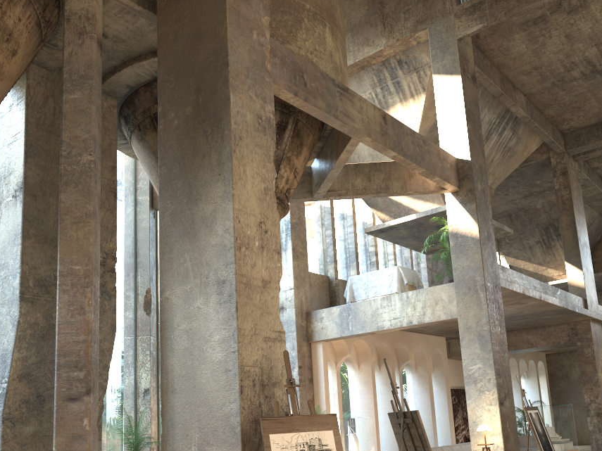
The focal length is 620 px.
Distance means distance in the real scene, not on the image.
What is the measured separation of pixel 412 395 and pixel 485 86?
4579cm

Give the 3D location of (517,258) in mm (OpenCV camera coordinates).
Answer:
(8595, 1310, 24388)

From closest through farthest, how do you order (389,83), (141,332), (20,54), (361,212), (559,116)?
(20,54), (141,332), (389,83), (559,116), (361,212)

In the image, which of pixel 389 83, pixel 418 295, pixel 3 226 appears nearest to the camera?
pixel 3 226

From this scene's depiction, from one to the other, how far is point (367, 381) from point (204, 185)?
412 inches

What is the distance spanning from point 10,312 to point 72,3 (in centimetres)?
365

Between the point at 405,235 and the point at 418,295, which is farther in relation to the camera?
the point at 405,235

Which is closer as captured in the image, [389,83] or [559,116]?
[389,83]

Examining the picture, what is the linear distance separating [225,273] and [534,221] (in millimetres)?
19974

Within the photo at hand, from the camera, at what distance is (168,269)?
6.12 meters

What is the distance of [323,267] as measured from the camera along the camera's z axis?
5322 cm

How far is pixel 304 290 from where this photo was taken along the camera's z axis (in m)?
14.5

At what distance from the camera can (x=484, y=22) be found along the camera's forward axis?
12423mm

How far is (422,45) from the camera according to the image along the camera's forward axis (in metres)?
13.8

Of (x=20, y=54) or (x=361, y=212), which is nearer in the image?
(x=20, y=54)

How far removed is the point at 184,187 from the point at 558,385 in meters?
23.7

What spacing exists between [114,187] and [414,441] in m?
5.52

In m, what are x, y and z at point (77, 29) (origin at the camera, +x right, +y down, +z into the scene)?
(-2.32, -2.01, 6.80)

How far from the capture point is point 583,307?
16.7 m

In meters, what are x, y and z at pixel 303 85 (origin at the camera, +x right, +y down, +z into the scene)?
(0.03, -1.86, 8.61)

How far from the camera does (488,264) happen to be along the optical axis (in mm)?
11471

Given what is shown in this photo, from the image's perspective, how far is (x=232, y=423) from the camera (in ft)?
16.8

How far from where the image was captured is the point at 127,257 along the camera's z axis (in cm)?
3832
